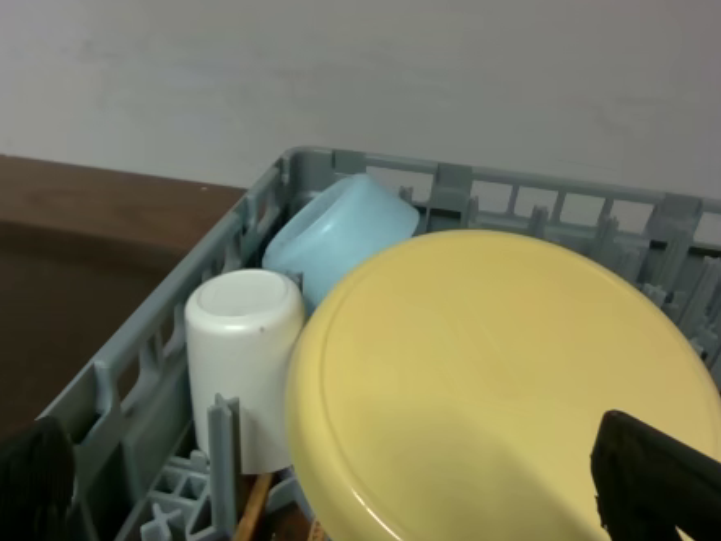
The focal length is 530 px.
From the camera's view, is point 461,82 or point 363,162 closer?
point 363,162

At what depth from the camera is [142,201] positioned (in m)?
0.579

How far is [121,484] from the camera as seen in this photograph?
0.233 m

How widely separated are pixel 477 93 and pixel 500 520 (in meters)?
0.465

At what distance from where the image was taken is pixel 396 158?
48.4 cm

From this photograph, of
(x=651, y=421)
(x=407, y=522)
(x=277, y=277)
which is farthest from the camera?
(x=277, y=277)

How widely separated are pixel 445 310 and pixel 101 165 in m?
0.571

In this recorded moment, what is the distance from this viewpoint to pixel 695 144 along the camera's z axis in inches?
21.60

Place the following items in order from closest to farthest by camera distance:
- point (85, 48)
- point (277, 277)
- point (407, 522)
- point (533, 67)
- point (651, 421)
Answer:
point (407, 522) → point (651, 421) → point (277, 277) → point (533, 67) → point (85, 48)

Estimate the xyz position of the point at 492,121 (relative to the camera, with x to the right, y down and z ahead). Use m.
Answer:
(0.137, -0.156, 0.565)

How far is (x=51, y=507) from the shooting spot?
85 mm

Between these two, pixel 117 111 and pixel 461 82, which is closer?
pixel 461 82

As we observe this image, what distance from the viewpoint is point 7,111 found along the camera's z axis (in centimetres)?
63.7

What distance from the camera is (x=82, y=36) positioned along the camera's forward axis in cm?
58.0

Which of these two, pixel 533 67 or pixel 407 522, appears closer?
pixel 407 522

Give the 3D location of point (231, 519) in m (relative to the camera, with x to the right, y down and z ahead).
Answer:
(-0.060, 0.116, 0.243)

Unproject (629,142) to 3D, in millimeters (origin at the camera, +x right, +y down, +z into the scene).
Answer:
(273, -130, 556)

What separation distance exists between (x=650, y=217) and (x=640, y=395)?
30.4 centimetres

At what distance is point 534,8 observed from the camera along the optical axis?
1.680 ft

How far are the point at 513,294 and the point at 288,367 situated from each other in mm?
110

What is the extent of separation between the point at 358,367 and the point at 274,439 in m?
0.071

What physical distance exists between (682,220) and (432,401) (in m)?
0.360

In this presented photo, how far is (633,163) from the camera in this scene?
0.565 m
